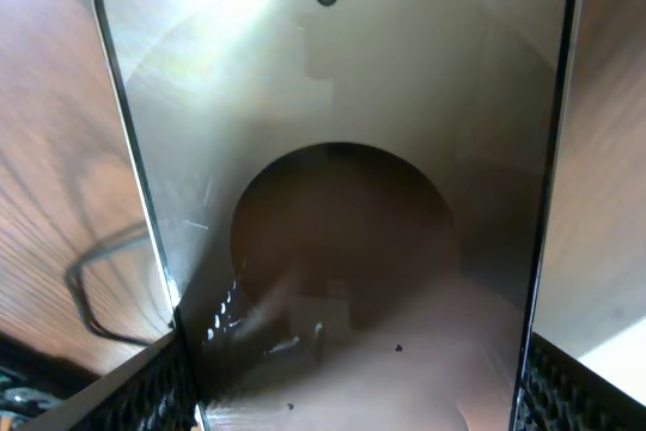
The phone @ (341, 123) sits 57 mm from the gripper's fingertips.
